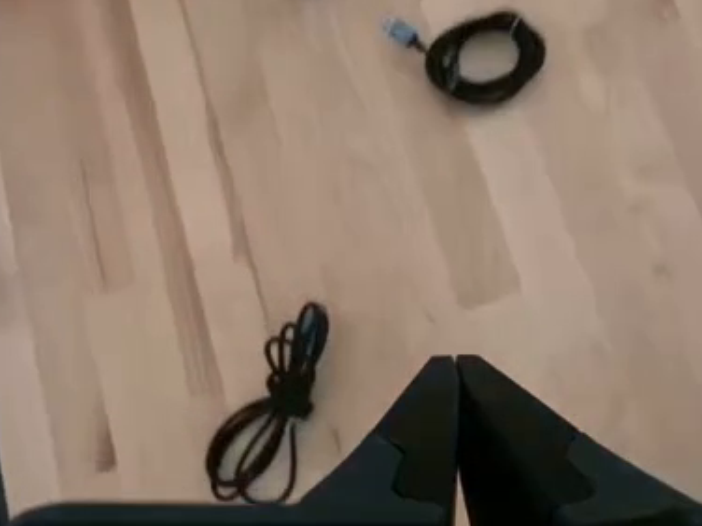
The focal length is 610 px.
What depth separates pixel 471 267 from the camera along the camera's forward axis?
17.21 inches

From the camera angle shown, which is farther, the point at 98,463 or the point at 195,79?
the point at 195,79

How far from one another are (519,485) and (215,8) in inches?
20.41

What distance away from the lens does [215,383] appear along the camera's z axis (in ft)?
1.483

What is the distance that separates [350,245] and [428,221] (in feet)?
0.201

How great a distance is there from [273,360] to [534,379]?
0.610 ft

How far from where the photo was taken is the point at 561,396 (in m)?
0.411

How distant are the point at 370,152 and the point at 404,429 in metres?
0.406

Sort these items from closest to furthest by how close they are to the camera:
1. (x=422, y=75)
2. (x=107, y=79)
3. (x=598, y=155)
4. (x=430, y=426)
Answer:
(x=430, y=426)
(x=598, y=155)
(x=422, y=75)
(x=107, y=79)

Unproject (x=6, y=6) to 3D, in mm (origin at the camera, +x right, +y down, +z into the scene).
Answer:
(-294, -220, 540)

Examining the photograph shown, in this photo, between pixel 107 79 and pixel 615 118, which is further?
pixel 107 79

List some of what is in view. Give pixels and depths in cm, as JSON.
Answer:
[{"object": "tight black coil", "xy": [484, 56], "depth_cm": 46.5}]

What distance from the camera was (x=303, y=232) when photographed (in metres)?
0.462

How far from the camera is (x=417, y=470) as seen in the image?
64 mm

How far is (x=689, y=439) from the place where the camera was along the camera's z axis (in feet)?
1.286

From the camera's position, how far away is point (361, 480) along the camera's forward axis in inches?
2.42

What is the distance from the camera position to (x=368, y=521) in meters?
0.035

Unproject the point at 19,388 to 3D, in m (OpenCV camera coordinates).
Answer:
(-0.252, 0.097, 0.476)
